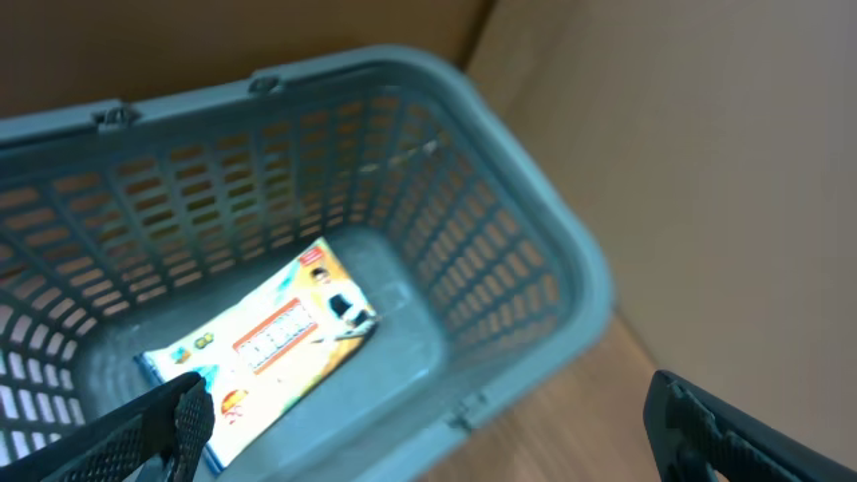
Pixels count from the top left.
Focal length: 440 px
[request] Is the grey basket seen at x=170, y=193 within a radius of 61cm around the gripper fingertips?
a: Yes
b: No
[reply] a
